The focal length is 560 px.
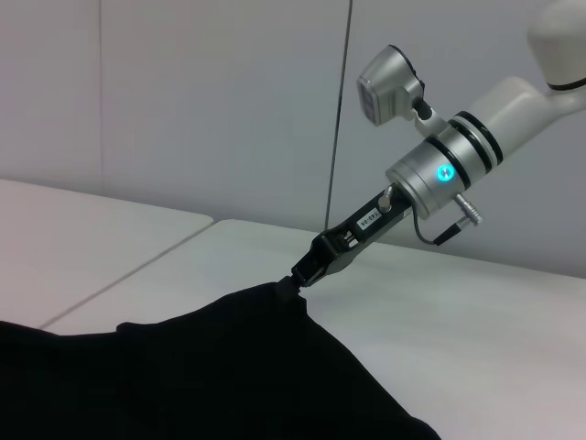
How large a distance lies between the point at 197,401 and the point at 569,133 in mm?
566

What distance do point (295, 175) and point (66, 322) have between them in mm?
410

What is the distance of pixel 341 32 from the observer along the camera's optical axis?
742 millimetres

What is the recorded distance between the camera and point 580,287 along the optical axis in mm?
678

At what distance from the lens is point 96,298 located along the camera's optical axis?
1.796ft

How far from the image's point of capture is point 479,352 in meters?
0.51

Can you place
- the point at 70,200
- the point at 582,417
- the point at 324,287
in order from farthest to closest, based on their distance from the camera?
the point at 70,200 > the point at 324,287 > the point at 582,417

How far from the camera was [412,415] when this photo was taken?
41.0 cm

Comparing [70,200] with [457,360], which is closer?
[457,360]

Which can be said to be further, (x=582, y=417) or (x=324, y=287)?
(x=324, y=287)

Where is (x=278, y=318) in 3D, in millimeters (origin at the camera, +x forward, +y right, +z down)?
(492, -7, 85)

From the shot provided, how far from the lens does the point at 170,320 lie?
48.9 cm

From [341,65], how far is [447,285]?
324 mm

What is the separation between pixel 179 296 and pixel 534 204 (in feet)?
1.56

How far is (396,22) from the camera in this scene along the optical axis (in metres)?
0.72

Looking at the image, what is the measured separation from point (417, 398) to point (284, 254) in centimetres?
31.1

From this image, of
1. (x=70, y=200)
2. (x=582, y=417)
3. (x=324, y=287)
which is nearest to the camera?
(x=582, y=417)

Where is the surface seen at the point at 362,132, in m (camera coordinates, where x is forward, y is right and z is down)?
(0.773, 0.104, -0.125)

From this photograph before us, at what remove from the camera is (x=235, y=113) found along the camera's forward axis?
0.81m

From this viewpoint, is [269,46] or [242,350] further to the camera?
[269,46]

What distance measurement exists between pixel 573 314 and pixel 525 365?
0.483 ft

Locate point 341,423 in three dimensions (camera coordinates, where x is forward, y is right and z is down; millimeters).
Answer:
(379, 37, 136)

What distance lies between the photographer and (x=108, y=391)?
15.84 inches
